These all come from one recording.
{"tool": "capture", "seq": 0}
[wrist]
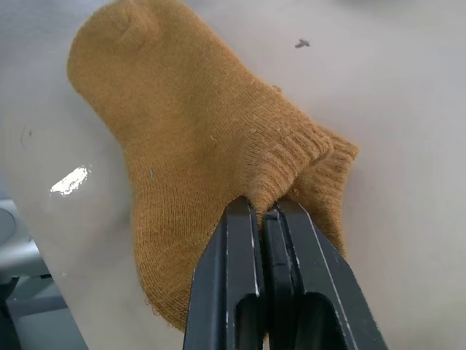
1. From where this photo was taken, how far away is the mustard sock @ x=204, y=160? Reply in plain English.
Maybe 11.7 centimetres.
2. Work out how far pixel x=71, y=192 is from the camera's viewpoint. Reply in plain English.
I'd say 15.1 centimetres.
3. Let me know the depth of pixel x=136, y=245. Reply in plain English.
10.4 centimetres.
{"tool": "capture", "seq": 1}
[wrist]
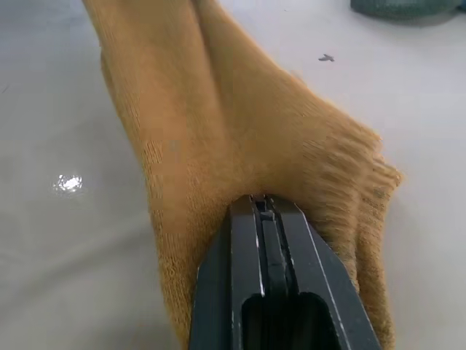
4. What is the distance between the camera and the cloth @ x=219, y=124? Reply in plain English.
Roughly 10.9 centimetres from the viewpoint.
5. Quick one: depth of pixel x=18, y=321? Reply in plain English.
Estimated at 9.0 centimetres.
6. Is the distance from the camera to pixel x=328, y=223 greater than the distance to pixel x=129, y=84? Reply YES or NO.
NO
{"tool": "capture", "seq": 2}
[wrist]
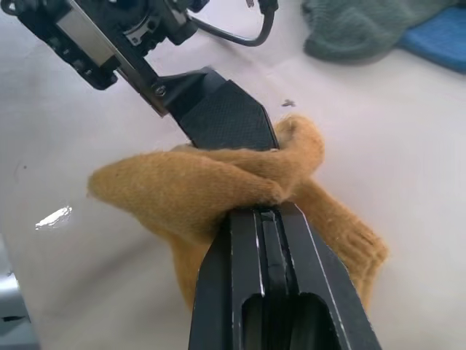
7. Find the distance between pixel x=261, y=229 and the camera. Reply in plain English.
Estimated at 7.1 centimetres.
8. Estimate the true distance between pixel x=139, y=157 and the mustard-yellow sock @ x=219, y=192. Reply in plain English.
Straight line: 3.1 centimetres.
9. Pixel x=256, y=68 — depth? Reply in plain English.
I'd estimate 22.3 centimetres.
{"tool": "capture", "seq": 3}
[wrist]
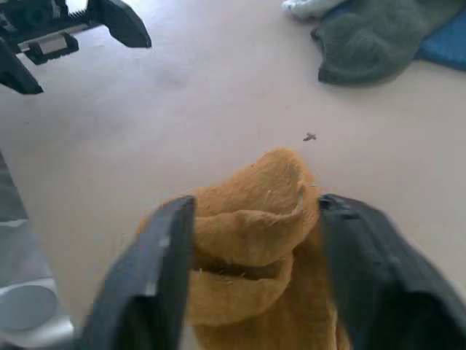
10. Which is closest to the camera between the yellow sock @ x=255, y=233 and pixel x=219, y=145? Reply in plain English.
The yellow sock @ x=255, y=233.
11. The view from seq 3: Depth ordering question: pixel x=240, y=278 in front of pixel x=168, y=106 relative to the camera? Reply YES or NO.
YES
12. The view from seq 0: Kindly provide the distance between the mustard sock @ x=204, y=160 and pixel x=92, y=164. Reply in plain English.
Looks like 7.4 centimetres.
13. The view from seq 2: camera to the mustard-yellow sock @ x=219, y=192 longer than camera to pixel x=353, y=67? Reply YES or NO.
NO
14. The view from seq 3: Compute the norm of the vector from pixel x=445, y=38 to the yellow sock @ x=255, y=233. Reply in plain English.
My estimate is 22.2 centimetres.
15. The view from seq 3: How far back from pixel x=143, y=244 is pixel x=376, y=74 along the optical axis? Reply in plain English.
Looks like 13.6 centimetres.
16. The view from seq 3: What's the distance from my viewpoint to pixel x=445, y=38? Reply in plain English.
Estimated at 21.7 centimetres.
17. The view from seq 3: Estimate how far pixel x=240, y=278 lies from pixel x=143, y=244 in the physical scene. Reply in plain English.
Roughly 6.1 centimetres.
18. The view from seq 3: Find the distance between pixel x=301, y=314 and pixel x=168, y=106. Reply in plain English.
Close to 19.5 centimetres.
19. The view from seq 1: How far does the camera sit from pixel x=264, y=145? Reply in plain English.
10.1 centimetres.
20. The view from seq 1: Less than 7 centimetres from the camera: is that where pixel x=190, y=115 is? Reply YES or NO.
NO
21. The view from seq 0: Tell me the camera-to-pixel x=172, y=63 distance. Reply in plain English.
Around 14.0 centimetres.
